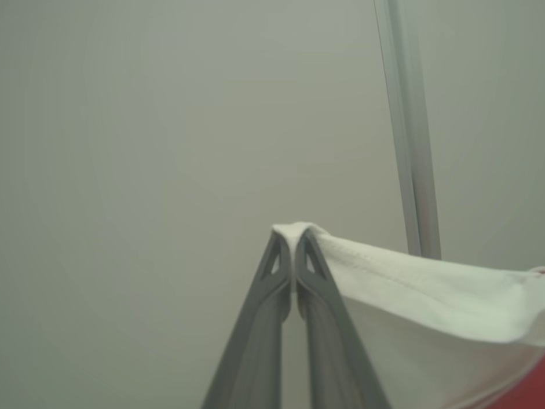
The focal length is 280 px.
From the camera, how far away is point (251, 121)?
358 millimetres

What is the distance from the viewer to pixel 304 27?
0.36m

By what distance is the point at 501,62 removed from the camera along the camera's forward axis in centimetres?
39.1

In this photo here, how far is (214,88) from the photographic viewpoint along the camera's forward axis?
1.152ft

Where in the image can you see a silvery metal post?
[412,168]

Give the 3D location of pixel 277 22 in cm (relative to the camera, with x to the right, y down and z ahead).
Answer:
(0.7, -22.3, 35.4)

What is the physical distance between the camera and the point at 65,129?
33.9cm

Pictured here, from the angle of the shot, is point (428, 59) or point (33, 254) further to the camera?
point (428, 59)

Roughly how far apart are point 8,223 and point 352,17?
19.34 inches

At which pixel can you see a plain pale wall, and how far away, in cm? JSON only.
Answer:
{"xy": [99, 140], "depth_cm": 34.4}

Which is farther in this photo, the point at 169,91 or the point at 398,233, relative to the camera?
the point at 398,233

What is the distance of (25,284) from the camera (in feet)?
1.15

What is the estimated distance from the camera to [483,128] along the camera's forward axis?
1.300ft

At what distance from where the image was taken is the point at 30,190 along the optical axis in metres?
0.34

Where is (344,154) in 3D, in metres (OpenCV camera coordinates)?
(0.097, -0.066, 0.378)

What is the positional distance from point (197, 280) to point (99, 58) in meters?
0.28

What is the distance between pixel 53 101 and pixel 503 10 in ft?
1.99

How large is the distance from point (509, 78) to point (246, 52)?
15.31 inches
